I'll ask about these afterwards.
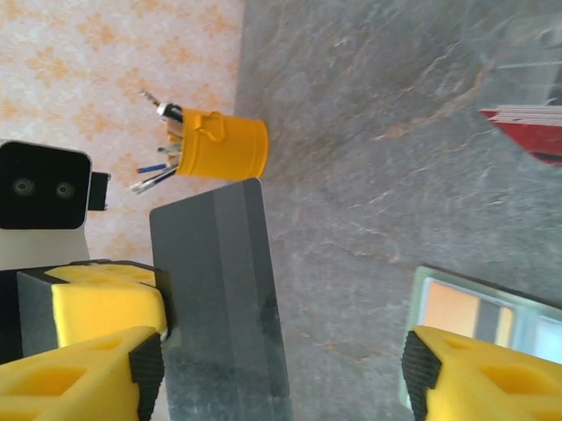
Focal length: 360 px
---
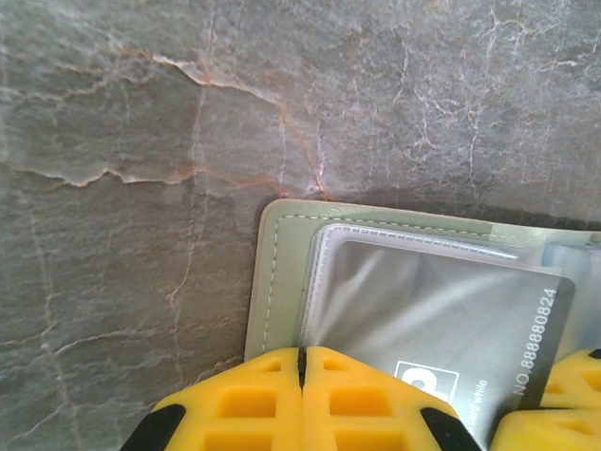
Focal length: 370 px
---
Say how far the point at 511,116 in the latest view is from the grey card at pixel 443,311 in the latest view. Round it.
Close to 6 cm.

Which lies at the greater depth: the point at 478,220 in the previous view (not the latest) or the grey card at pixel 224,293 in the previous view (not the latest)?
The point at 478,220 in the previous view (not the latest) is more distant.

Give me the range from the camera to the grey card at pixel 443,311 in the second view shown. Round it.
Its depth is about 10 cm.

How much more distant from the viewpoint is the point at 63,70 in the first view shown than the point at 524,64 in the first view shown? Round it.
33 cm farther.

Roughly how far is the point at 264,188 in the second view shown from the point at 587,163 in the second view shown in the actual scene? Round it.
Roughly 11 cm in a straight line.

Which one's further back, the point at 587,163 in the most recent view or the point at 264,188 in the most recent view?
That would be the point at 587,163 in the most recent view.

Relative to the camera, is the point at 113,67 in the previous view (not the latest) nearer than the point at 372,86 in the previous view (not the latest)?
no

